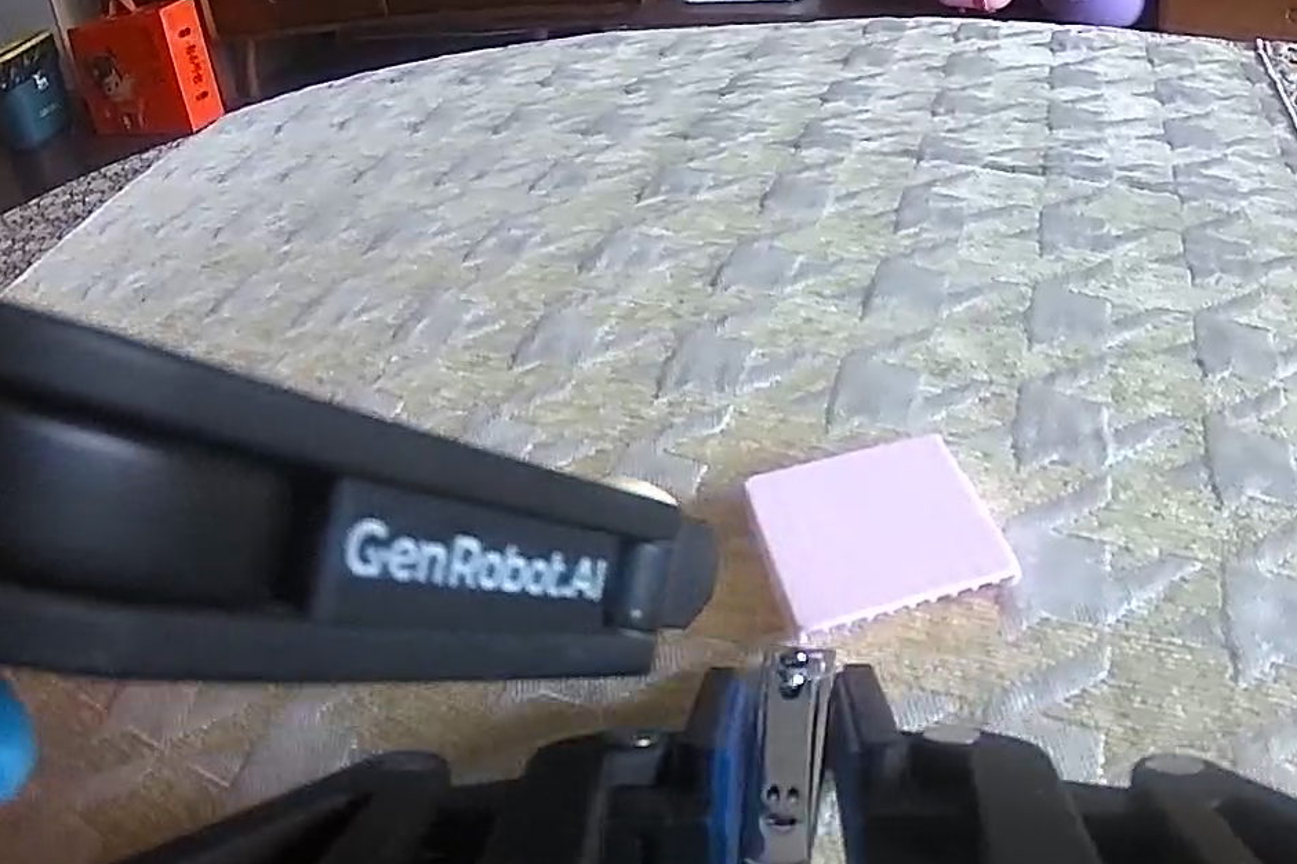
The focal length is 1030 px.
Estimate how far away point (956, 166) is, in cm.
32.9
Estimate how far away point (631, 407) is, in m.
0.24
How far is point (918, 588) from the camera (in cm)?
18.0
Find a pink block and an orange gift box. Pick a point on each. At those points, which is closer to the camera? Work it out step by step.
Pink block: at (879, 529), depth ≈ 19.2 cm
Orange gift box: at (142, 66), depth ≈ 190.3 cm
Compare the depths: 19.2 < 190.3
Closer: pink block
